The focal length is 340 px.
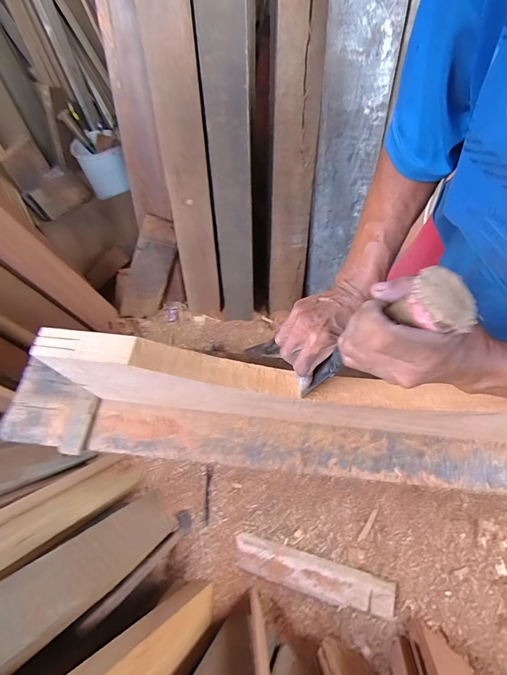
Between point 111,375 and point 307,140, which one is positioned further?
point 307,140

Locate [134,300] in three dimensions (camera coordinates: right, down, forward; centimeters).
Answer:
(-41.9, -14.0, 122.9)

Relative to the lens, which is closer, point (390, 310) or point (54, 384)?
point (390, 310)

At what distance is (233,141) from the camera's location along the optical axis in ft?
2.756

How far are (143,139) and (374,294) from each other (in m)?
1.018

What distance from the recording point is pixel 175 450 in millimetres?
553

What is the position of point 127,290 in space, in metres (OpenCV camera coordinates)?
(-0.446, -0.176, 1.232)

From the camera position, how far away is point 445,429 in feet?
1.799

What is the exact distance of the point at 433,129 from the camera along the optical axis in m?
0.285

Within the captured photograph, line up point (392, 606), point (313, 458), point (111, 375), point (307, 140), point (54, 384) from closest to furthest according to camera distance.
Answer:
point (111, 375) → point (313, 458) → point (54, 384) → point (392, 606) → point (307, 140)

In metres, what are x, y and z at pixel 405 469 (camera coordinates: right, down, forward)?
(0.236, 0.200, 0.524)

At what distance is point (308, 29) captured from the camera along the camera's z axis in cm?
72.1

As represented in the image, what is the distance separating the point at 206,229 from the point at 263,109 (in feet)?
2.005

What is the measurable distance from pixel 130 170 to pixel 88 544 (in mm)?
991

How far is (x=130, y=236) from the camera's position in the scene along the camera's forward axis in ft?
4.509

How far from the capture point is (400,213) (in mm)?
354

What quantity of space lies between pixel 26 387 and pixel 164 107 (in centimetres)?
71.6

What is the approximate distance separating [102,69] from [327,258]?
98.2 cm

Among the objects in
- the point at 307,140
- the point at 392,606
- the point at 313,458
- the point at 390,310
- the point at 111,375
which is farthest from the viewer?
the point at 307,140

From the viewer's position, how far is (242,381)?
0.440 meters

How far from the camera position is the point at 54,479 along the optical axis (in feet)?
2.930

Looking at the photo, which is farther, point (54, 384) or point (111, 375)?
point (54, 384)

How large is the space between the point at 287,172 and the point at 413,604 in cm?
104.6
